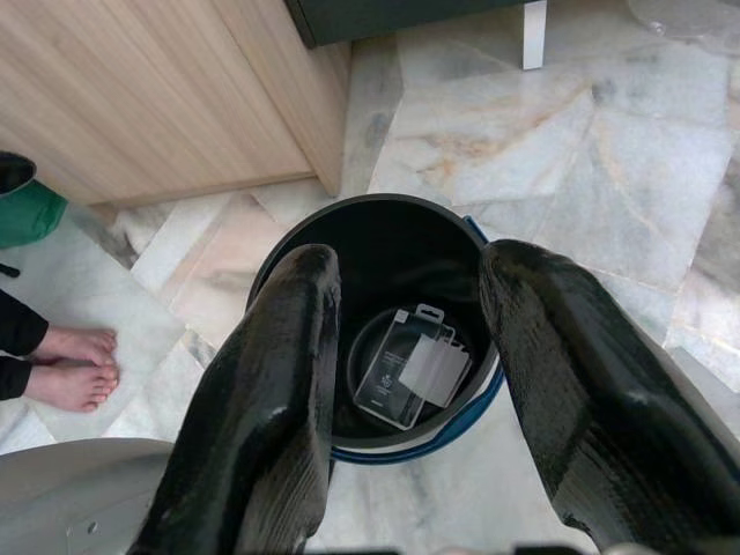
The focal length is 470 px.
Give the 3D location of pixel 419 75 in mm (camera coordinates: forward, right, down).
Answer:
(1009, 115, -419)

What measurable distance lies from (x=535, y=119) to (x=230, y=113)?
0.56 metres

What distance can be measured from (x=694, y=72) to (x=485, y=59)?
38.0cm

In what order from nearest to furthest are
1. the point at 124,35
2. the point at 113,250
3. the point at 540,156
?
the point at 124,35 → the point at 540,156 → the point at 113,250

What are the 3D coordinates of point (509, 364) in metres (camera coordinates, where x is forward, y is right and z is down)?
(0.086, 0.027, 0.018)

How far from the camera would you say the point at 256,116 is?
72.8 centimetres

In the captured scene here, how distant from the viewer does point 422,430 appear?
0.47 metres

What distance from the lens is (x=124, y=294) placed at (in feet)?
3.19

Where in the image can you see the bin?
[289, 249]

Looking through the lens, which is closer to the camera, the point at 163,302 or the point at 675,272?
the point at 675,272

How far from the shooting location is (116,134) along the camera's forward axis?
31.06 inches

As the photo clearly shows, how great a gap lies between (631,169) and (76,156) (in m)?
0.98

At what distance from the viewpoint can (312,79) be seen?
831mm

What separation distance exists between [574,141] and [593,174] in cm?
7.7

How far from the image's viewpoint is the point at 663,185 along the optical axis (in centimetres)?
77.3

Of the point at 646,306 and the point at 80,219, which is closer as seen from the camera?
the point at 646,306

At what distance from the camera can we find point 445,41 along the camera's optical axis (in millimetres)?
1033

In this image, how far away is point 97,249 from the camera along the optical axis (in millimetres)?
1052
